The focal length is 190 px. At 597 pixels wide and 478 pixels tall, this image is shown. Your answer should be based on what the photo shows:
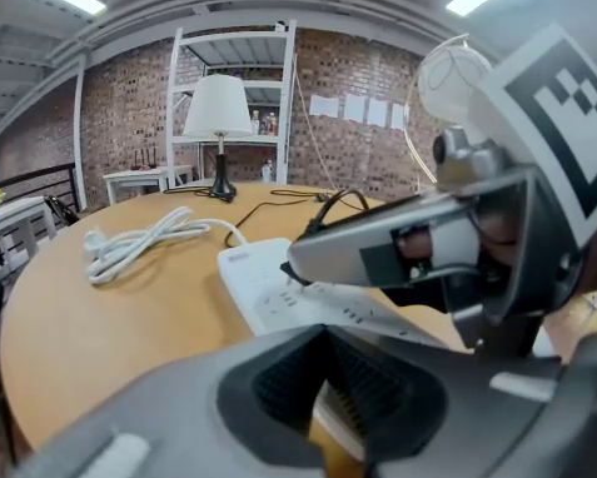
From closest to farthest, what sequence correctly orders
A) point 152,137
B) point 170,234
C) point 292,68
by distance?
point 170,234, point 292,68, point 152,137

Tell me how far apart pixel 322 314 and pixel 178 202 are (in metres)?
0.53

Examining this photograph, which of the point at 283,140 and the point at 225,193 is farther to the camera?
the point at 283,140

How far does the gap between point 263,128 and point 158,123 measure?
4.284 ft

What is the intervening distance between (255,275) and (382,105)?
7.202 ft

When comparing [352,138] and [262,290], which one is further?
[352,138]

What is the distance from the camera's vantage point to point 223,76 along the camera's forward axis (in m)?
0.38

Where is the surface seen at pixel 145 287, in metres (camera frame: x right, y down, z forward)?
(-0.162, 0.051, 0.168)

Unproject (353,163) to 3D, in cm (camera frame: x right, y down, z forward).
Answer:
(57.5, -80.2, 184.2)

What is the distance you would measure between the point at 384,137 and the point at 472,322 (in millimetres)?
2165

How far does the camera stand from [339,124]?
167.4cm

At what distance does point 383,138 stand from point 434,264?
7.054 ft

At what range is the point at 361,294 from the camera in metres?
0.14

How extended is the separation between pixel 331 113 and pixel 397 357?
2.05m

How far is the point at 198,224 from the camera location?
0.29 meters

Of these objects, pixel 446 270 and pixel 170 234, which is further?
pixel 170 234

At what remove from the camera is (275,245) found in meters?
0.20

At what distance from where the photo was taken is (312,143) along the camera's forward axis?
175.3 cm

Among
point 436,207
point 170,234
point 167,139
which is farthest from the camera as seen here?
point 167,139

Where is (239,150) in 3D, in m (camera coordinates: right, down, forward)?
(-0.602, -0.885, 1.757)

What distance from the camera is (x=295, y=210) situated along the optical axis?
468 millimetres

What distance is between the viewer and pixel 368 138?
173.1 cm

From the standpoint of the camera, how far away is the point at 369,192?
1.97 m
